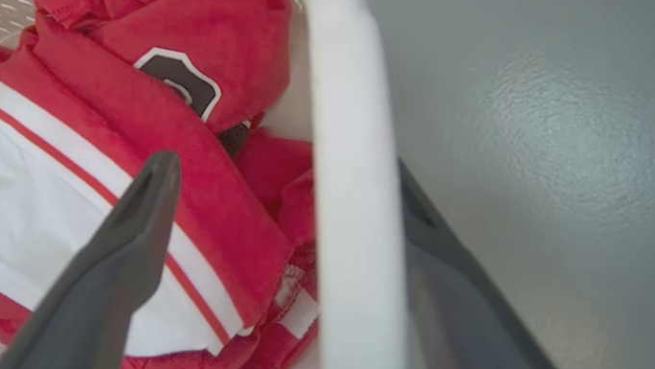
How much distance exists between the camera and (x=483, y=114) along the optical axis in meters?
0.23

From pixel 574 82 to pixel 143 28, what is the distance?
7.90 inches

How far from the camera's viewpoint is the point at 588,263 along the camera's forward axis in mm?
251

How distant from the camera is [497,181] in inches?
9.36

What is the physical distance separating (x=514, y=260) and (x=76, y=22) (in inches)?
8.96

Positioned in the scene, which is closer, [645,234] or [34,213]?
[34,213]

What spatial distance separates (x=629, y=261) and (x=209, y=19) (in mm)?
228

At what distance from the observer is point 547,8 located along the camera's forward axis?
23.3 centimetres

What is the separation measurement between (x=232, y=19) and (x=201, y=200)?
2.76 inches

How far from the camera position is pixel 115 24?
16.5cm

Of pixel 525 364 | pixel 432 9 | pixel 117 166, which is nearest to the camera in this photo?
pixel 525 364

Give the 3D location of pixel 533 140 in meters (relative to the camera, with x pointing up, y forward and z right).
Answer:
(0.022, 0.237, 0.097)

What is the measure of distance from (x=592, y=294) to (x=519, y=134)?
8.7 centimetres

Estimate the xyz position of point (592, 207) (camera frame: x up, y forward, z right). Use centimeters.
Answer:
(-1.0, 24.7, 12.6)

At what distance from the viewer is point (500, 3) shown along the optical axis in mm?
229

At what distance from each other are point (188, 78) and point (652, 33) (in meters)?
0.22

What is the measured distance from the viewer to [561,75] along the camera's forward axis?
0.775 feet

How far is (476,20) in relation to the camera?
0.23 meters

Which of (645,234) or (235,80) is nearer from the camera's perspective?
(235,80)

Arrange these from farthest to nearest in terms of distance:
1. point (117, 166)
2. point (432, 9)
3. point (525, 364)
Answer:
1. point (432, 9)
2. point (117, 166)
3. point (525, 364)

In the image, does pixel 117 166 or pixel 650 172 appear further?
pixel 650 172

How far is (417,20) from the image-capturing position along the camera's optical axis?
21.9 cm

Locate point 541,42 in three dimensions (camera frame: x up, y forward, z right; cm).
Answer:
(6.9, 23.4, 10.2)
